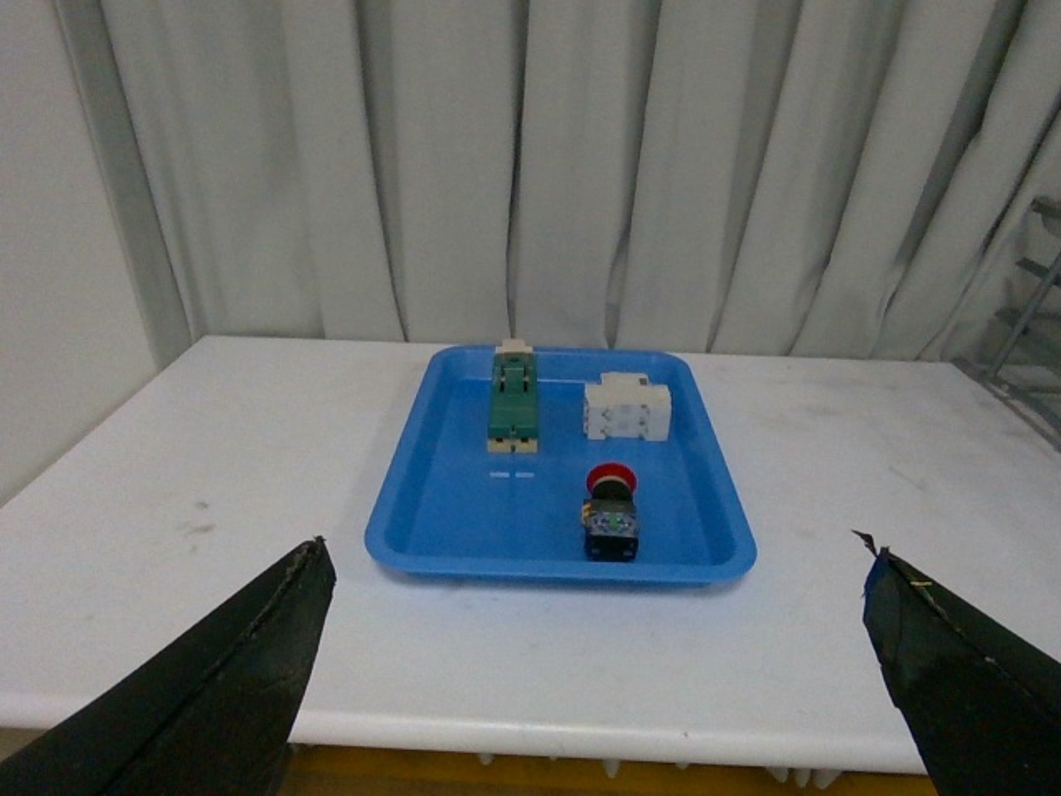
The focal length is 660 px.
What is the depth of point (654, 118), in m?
0.588
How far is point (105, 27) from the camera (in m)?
0.571
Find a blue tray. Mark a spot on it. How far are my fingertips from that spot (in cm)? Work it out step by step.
Where the fingertips would meet: pixel (587, 547), depth ≈ 10.2 cm
Blue tray: pixel (461, 509), depth ≈ 51.2 cm
Forward = object depth - fingertip depth = 51.2 - 10.2 = 41.0 cm
Right of the fingertips ≈ -6.2 cm
Down from the fingertips ≈ 5.7 cm
Straight-line distance = sqrt(forward^2 + right^2 + down^2) = sqrt(41.0^2 + (-6.2)^2 + 5.7^2) = 41.9 cm
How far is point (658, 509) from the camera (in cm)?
51.5
